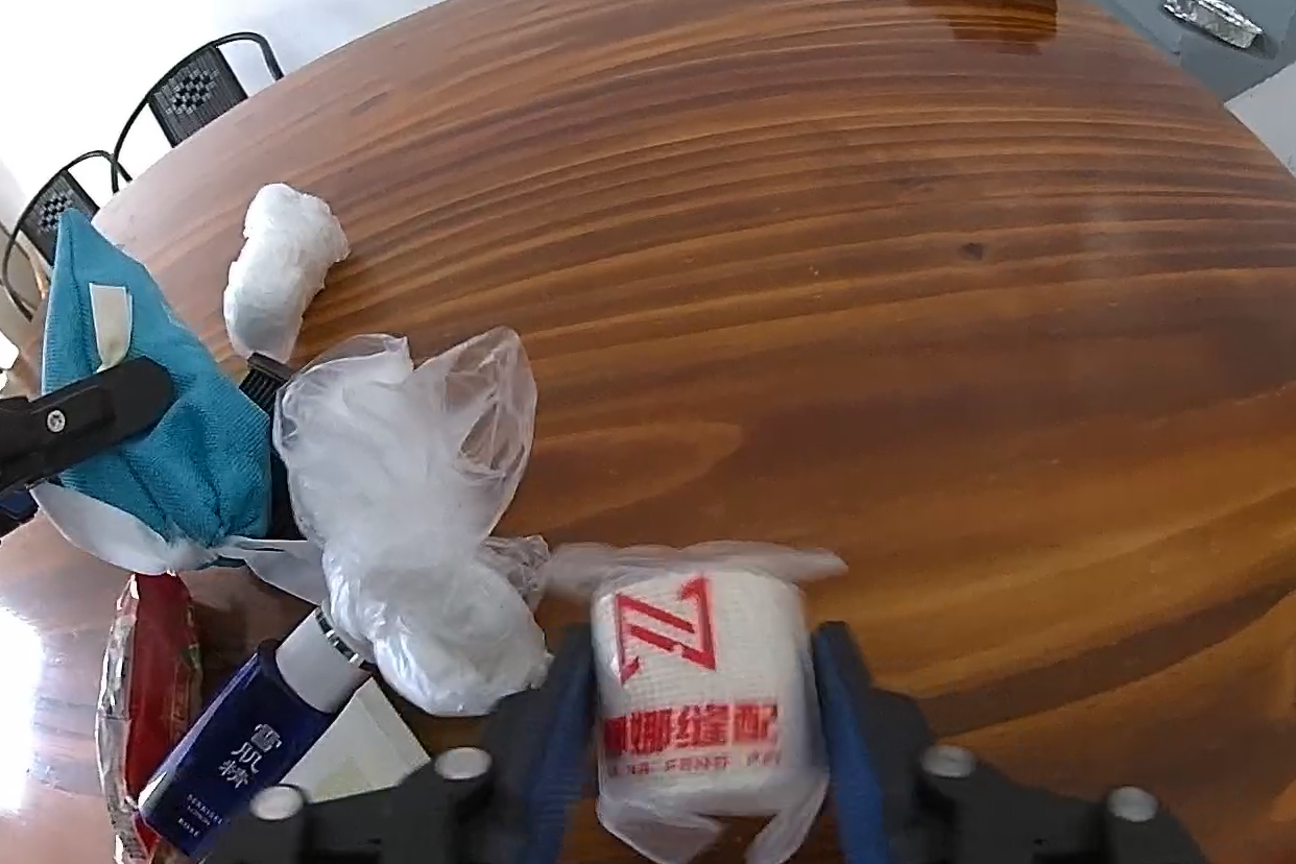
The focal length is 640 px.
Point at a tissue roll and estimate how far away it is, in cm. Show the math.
Pixel: (705, 675)
Edge pixels: (600, 698), (812, 688)
Apparent size = √((812 − 600)² + (698 − 688)²) = 212 px
Actual size ≈ 3.4 cm
Depth = focal length × actual size ÷ apparent size = 640 × 3.4 ÷ 212 = 10.3 cm
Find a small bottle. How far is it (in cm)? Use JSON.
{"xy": [300, 679], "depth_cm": 11.9}
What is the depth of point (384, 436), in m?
0.119
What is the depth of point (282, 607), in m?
0.154
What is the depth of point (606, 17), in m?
0.310
